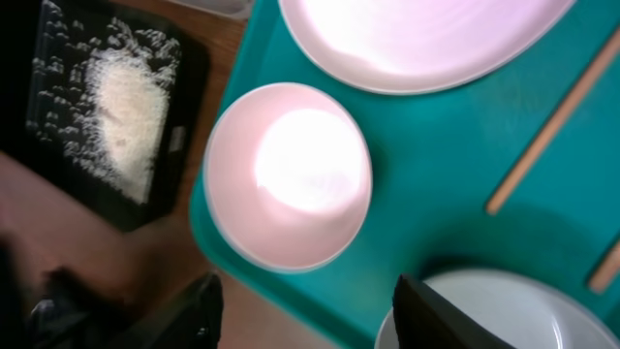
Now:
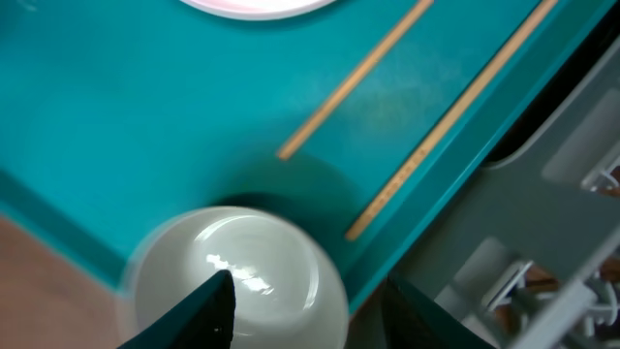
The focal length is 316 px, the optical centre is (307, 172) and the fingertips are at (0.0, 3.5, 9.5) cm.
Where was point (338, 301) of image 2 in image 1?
out of view
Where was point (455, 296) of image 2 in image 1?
out of view
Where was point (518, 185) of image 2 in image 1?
out of view
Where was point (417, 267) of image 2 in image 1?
out of view
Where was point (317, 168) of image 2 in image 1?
[534, 214]
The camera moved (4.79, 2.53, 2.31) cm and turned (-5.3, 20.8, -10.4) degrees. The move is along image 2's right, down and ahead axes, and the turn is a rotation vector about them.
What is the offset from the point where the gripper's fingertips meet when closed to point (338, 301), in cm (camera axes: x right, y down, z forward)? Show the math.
Match in image 1: out of view, so can't triangulate
Depth by eye ≈ 16.9 cm
Right of the camera = (x - centre x) × depth / focal length = (338 - 307) × 16.9 / 316 = 1.7 cm
Down from the camera = (y - centre y) × depth / focal length = (301 - 172) × 16.9 / 316 = 6.9 cm
From the fingertips = (right, down, depth) - fingertips = (1.7, 6.9, 16.9) - (0.0, 3.5, 9.5) = (1.7, 3.4, 7.4) cm
Between the fingers? no
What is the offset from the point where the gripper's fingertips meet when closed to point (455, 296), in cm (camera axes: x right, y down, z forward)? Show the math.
Match in image 1: out of view, so can't triangulate
Depth by eye ≈ 15.0 cm
Right of the camera = (x - centre x) × depth / focal length = (455 - 307) × 15.0 / 316 = 7.0 cm
Down from the camera = (y - centre y) × depth / focal length = (296 - 172) × 15.0 / 316 = 5.9 cm
From the fingertips = (right, down, depth) - fingertips = (7.0, 5.9, 15.0) - (0.0, 3.5, 9.5) = (7.0, 2.4, 5.5) cm
Between the fingers? no
